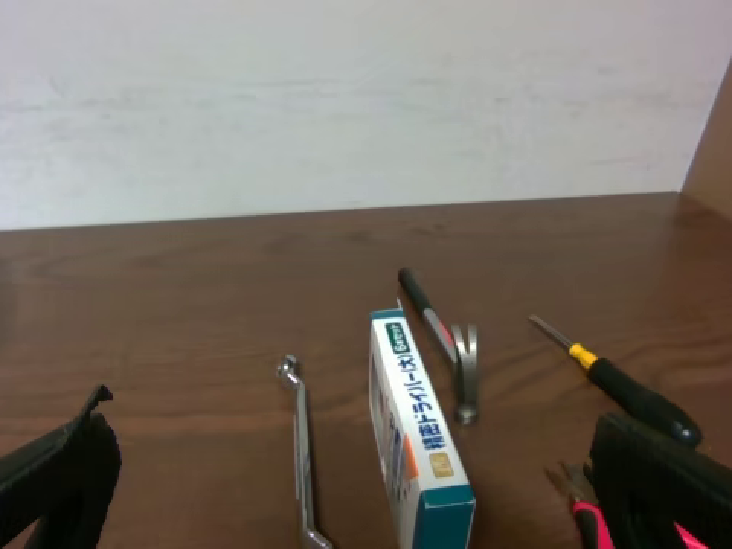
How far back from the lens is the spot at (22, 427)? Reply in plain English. 314 mm.
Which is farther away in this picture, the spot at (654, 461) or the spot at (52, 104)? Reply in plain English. The spot at (52, 104) lies farther out.
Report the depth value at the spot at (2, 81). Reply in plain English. 495 mm, roughly.
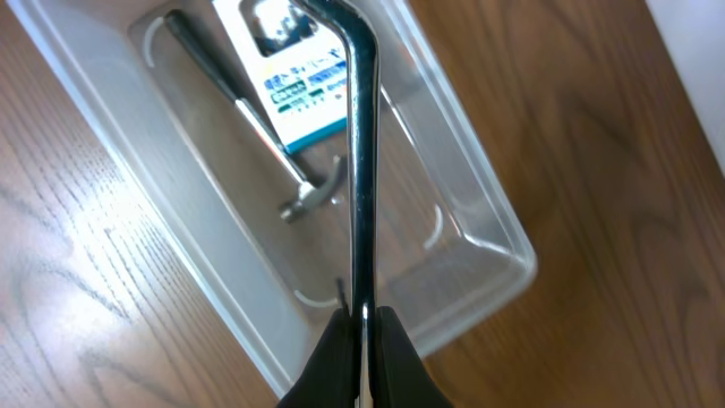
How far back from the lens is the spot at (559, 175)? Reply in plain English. 335 mm.
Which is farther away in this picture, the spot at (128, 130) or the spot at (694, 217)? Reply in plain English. The spot at (694, 217) lies farther out.
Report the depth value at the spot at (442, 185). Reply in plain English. 325 mm, roughly.
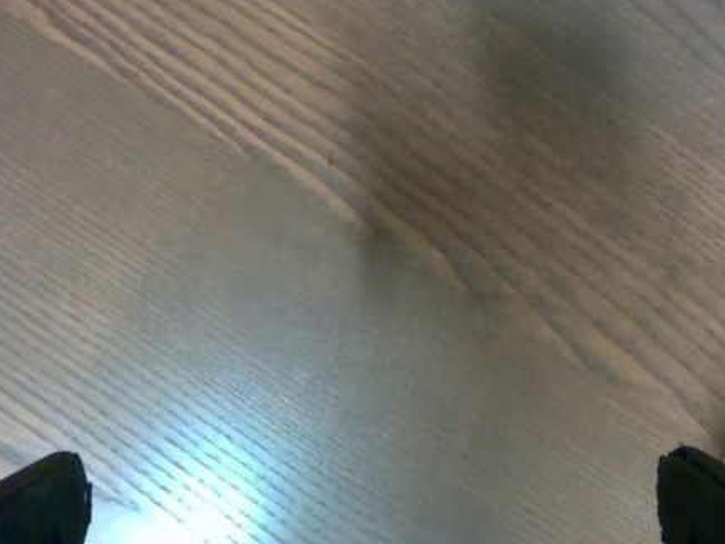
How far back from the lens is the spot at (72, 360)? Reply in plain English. 284 mm.
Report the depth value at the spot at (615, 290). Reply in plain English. 298 mm, roughly.
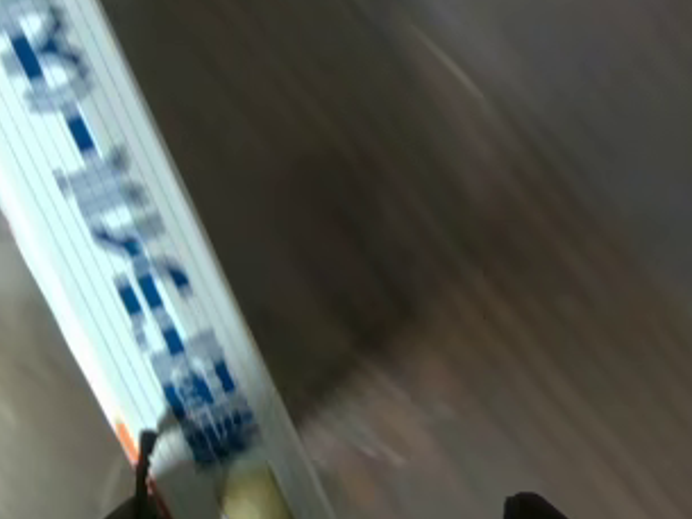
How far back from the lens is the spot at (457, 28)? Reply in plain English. 171 mm.
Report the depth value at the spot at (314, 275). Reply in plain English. 174 mm, roughly.
